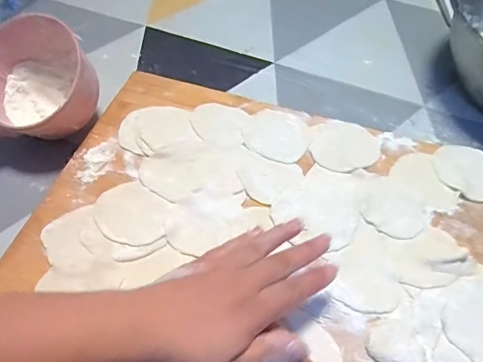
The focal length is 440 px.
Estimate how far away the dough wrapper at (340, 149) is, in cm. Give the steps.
Edges: (309, 146), (380, 146)
Real size ≈ 7.3 cm
Size in the image = 380 - 309 = 71 px
Distance = focal length · real size / size in the image = 440 · 7.3 / 71 = 45.2 cm
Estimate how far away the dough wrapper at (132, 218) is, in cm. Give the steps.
Edges: (93, 209), (171, 209)
Real size ≈ 7.1 cm
Size in the image = 171 - 93 = 78 px
Distance = focal length · real size / size in the image = 440 · 7.1 / 78 = 40.1 cm
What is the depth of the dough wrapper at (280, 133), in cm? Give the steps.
Edges: (242, 136), (310, 136)
Real size ≈ 7.0 cm
Size in the image = 310 - 242 = 68 px
Distance = focal length · real size / size in the image = 440 · 7.0 / 68 = 45.3 cm
